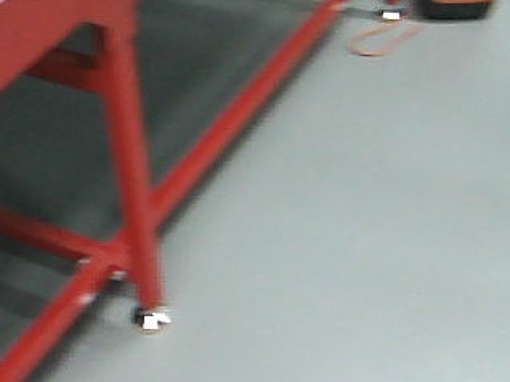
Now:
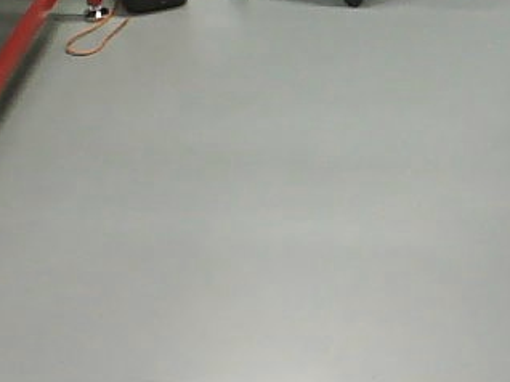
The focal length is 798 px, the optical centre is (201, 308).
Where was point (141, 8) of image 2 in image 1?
[438, 15]
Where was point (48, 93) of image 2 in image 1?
[323, 91]
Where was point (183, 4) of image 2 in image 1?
[484, 17]
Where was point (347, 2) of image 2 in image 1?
out of view
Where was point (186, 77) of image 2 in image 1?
[476, 99]
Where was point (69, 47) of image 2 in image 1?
[355, 45]
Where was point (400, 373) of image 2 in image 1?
out of view
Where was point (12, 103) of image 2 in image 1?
[284, 95]
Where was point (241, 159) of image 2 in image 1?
out of view
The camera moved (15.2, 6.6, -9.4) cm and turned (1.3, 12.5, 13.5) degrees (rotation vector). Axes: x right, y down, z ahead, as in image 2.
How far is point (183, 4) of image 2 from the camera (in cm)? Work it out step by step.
Same point in image 1: (484, 17)
Lens distortion: small
With the camera's turn undone = (484, 17) rotated by (-1.3, -12.5, -13.5) degrees = (231, 14)
Parallax in x = 231 - 183 = 48 px
Pixels from centre = 231 - 201 = 30 px
Depth = (focal length * move right - pixels from centre * move ahead) / parallax = (798 * 15.2 - 30 * (-9.4)) / 48 = (12129.6 - (-282)) / 48 = 12411.6 / 48 = 258.6 cm
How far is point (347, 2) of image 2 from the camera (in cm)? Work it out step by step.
Same point in image 1: out of view, so can't triangulate
Estimated depth ~ 252.1 cm
